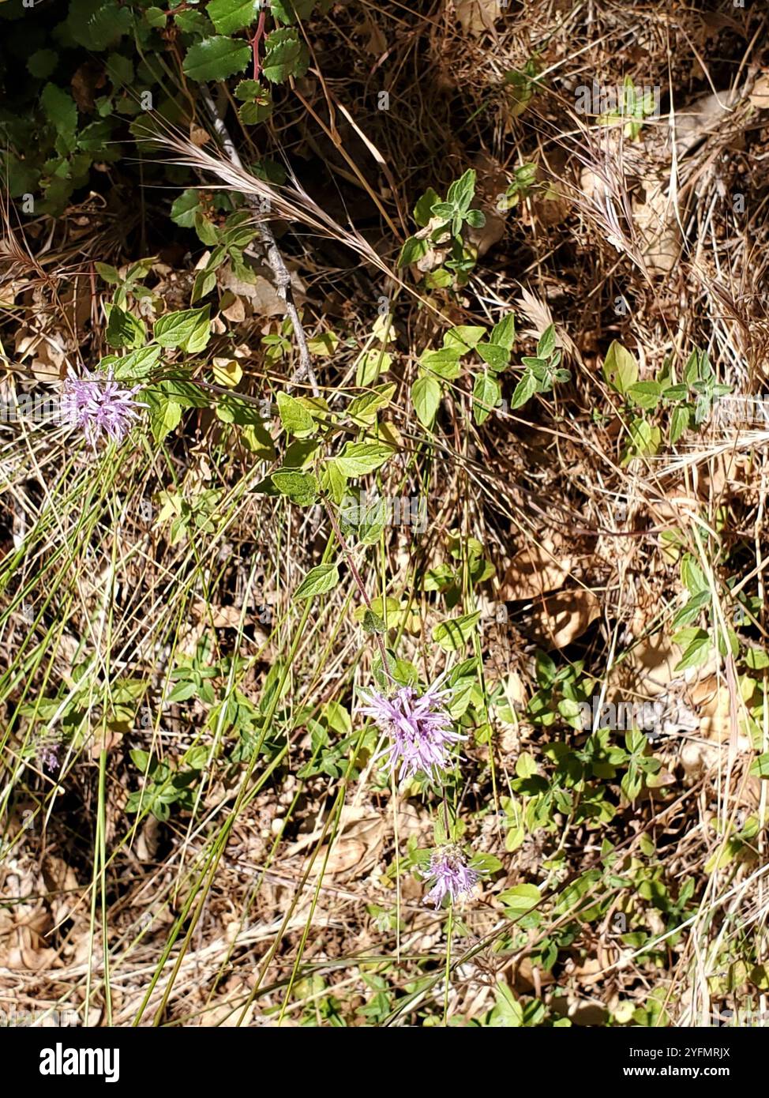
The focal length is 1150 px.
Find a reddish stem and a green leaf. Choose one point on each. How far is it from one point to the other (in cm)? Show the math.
Reddish stem: pixel (256, 44), depth: about 34.3 cm
Green leaf: pixel (216, 58), depth: about 34.7 cm
Difference across the image: about 1.3 cm
Depth difference = 34.7 - 34.3 = 0.4 cm
Total distance = sqrt(difference across the image^2 + depth difference^2) = sqrt(1.3^2 + 0.4^2) = 1.4 cm
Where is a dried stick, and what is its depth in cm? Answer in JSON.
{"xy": [271, 253], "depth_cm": 39.2}
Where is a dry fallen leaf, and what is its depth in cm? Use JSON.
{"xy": [535, 572], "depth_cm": 42.3}
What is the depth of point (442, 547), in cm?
42.1
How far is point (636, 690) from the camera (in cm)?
42.4
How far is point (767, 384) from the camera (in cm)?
41.3
